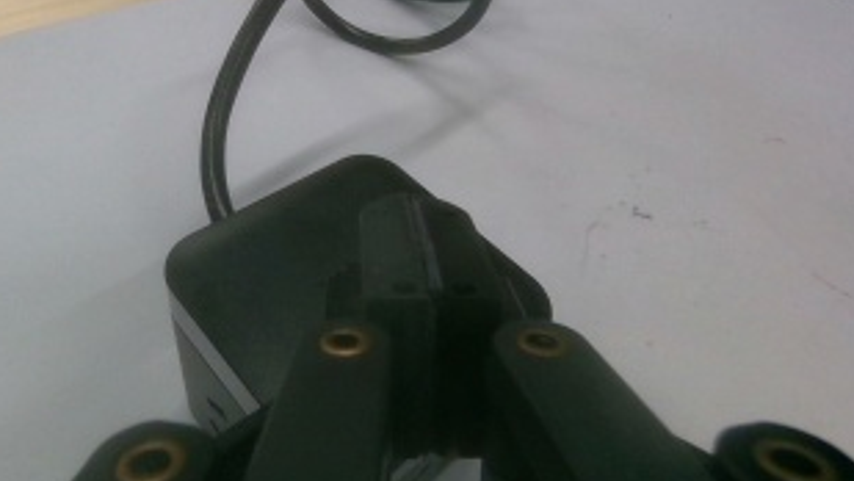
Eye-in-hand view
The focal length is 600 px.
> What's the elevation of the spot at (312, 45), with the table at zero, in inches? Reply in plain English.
Its height is 0.0 in.
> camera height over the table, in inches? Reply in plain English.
It's 5.9 in up.
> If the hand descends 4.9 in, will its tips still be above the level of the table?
Nope
